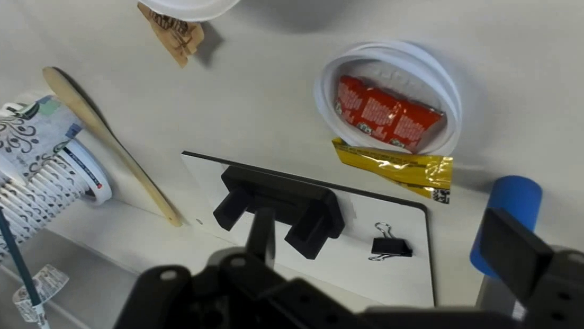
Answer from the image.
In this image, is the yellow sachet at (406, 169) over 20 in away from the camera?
No.
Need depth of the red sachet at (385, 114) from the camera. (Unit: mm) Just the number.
241
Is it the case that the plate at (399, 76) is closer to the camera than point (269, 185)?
Yes.
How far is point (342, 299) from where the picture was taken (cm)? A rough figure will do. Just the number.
53
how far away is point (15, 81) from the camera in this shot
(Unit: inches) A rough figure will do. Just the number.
25
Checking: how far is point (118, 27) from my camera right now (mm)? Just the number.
366
